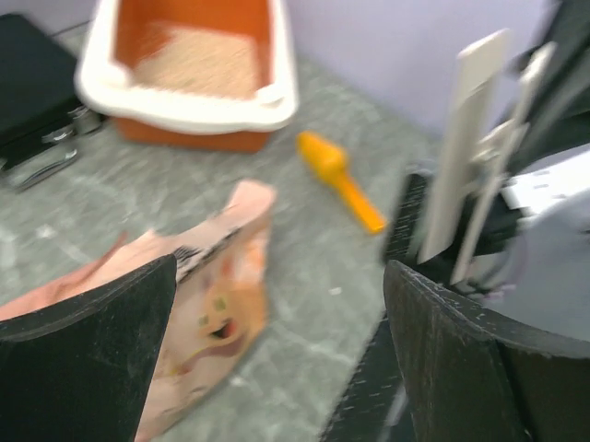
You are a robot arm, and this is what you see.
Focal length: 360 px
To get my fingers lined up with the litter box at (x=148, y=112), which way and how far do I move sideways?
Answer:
Left 18.0 cm.
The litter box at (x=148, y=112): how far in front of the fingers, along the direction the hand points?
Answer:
31.1 cm.
